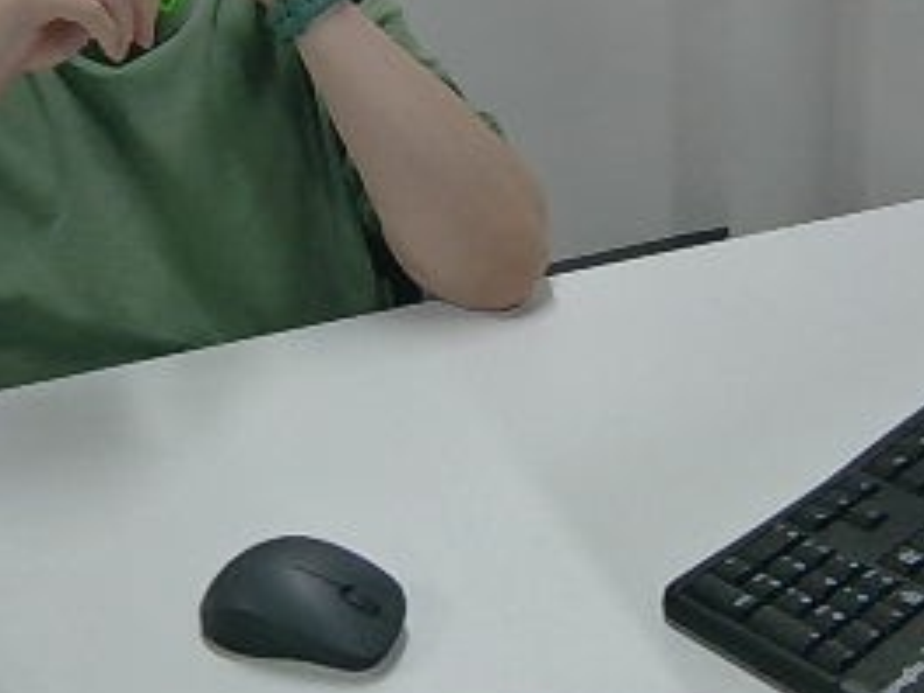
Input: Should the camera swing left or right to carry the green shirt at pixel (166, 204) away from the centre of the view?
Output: Right.
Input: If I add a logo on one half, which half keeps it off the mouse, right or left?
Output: Right.
